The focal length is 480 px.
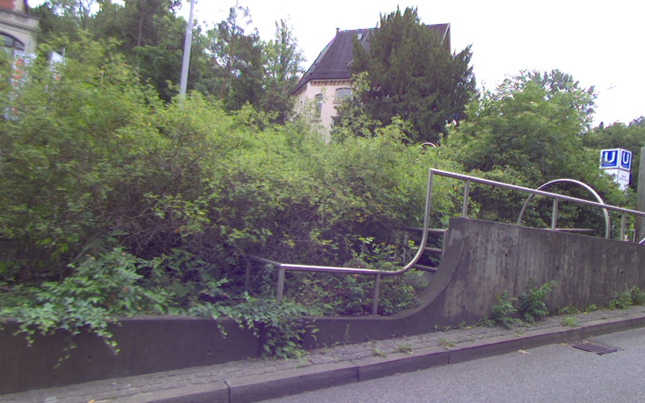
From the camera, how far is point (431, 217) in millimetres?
8526

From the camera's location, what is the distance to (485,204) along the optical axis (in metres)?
9.78

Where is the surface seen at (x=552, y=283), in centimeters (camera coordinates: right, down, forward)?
(316, 109, 645)

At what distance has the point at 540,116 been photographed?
10319 mm

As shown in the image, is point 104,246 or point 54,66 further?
point 54,66

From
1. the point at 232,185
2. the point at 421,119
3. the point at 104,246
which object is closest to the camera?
the point at 104,246

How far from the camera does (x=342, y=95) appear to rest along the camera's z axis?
6.55 m

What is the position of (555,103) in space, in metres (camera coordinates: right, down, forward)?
(5.22, -2.11, 10.61)

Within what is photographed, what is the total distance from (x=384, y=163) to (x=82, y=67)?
3.72 meters

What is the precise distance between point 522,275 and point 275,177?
3.45 metres

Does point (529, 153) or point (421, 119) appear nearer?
point (529, 153)

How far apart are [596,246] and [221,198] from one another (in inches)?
216

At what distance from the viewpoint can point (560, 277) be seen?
654 centimetres

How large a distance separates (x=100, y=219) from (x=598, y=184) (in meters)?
10.6

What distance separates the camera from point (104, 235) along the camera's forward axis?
14.8 feet

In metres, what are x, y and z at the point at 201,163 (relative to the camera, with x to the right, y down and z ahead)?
(-1.41, -0.43, 5.67)

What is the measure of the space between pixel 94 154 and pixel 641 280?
818 cm

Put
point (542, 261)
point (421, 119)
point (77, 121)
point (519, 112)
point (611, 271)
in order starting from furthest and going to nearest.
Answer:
1. point (421, 119)
2. point (519, 112)
3. point (611, 271)
4. point (542, 261)
5. point (77, 121)

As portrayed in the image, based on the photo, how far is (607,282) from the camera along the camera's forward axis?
715 centimetres

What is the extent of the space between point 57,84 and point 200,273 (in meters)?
2.28

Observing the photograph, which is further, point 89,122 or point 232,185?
point 89,122

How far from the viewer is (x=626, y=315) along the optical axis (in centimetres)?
652

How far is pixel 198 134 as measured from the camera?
5.65m
